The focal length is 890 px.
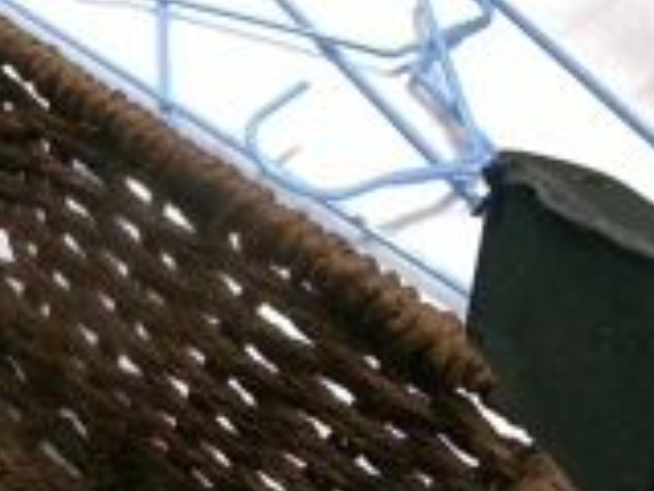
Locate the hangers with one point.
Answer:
[320, 34]

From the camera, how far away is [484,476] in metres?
0.144

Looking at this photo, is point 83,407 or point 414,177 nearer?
point 83,407

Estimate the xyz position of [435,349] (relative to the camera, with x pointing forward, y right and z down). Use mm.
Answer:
(142, 16, 16)

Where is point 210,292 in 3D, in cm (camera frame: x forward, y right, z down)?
(17.1, -2.3, 0.9)

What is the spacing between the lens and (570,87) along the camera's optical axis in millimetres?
437

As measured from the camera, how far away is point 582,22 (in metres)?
0.483

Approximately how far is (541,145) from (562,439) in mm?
313

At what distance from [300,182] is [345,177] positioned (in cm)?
1.9

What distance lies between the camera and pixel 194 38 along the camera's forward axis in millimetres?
402

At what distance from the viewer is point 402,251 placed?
13.04 inches

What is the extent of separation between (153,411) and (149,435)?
1.0cm

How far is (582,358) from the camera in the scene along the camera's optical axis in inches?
3.84

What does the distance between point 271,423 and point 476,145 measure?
0.779ft

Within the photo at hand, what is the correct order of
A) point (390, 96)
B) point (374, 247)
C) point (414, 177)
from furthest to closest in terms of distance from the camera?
point (390, 96) > point (414, 177) > point (374, 247)

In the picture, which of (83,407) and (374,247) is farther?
(374,247)

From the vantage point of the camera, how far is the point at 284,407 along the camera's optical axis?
170mm

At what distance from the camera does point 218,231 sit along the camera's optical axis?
163 millimetres
